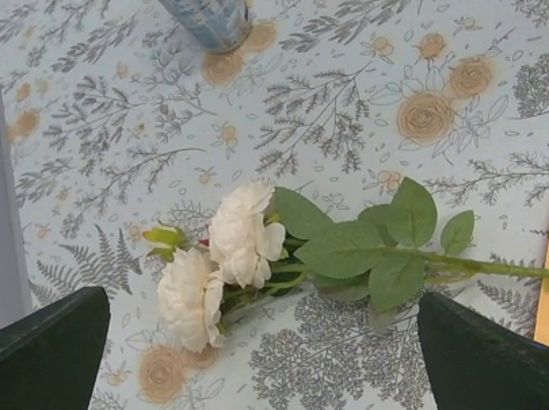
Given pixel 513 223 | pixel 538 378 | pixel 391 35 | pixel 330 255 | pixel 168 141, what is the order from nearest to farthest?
pixel 538 378 < pixel 330 255 < pixel 513 223 < pixel 391 35 < pixel 168 141

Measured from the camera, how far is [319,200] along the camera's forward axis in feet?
1.315

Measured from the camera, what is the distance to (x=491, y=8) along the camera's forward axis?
0.390 metres

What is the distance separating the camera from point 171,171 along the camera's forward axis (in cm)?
45.9

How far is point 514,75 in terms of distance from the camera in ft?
1.219

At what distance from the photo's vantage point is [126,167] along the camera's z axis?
1.569ft

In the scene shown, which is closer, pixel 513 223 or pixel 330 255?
pixel 330 255

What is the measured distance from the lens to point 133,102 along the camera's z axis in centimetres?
49.5

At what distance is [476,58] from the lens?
38.5cm

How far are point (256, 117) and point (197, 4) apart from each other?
9.6 centimetres

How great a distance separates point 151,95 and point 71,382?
15.74 inches

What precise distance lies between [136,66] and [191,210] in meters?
0.161

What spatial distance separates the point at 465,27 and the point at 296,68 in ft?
0.427

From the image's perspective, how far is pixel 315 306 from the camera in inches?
15.00

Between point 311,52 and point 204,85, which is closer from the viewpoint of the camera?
point 311,52

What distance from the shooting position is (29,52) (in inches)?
22.41

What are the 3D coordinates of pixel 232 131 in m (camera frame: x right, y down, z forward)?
(-0.035, -0.060, 0.445)

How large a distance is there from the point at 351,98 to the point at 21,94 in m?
0.357

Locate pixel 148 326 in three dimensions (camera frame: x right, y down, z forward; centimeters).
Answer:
(-10.3, 10.0, 42.8)

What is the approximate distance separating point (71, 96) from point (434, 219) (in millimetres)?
380

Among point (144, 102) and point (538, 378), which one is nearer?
point (538, 378)

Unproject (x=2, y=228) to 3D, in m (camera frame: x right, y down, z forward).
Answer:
(-0.283, 0.024, 0.544)

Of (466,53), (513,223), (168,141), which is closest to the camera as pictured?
(513,223)
